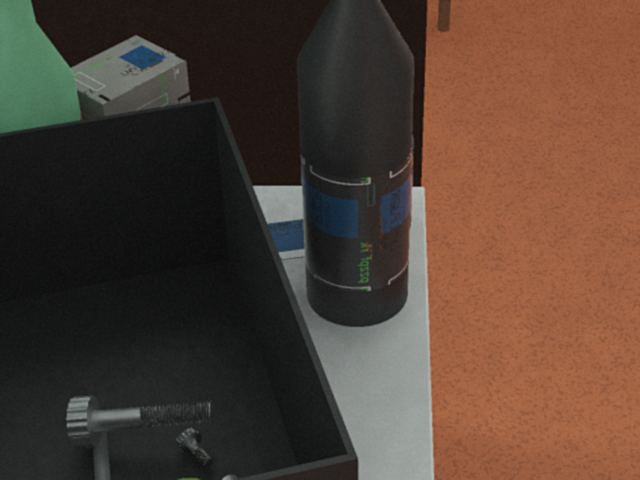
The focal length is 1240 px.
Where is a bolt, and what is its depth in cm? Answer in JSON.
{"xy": [192, 444], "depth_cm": 92.3}
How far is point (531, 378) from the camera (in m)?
1.99
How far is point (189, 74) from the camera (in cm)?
153.3
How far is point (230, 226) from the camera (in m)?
1.05
